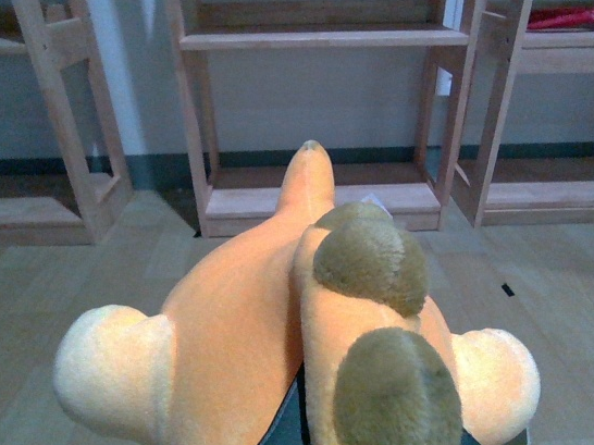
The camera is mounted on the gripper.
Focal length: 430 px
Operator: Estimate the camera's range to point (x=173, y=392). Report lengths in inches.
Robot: 5.0in
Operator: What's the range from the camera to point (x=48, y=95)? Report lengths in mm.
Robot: 1027mm
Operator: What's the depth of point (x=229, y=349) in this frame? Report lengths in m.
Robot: 0.114m
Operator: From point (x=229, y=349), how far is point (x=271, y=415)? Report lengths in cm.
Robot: 2.5cm
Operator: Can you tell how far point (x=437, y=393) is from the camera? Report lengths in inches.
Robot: 2.3in
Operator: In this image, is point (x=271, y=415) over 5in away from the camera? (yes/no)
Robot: no
